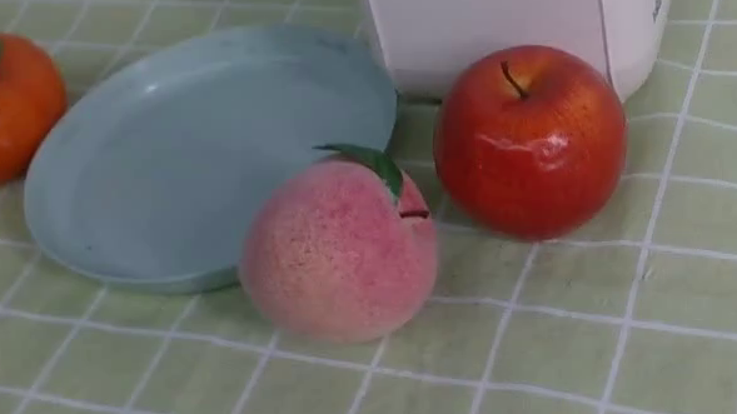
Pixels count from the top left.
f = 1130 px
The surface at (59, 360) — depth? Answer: About 51.2 cm from the camera.
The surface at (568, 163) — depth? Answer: About 43.7 cm from the camera.
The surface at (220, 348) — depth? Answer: About 49.0 cm from the camera.
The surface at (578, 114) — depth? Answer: About 43.8 cm from the camera.
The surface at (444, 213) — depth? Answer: About 51.4 cm from the camera.
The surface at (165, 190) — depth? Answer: About 57.0 cm from the camera.
